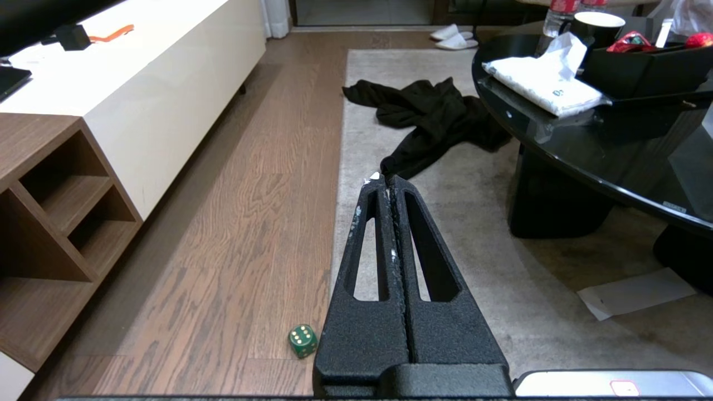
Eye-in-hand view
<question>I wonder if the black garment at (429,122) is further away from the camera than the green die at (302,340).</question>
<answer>Yes</answer>
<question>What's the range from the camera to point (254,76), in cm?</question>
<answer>175.0</answer>
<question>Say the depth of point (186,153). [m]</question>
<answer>1.070</answer>
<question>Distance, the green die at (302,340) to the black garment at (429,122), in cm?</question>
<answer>84.2</answer>
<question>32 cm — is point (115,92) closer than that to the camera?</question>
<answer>No</answer>
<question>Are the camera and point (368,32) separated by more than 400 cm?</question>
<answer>No</answer>
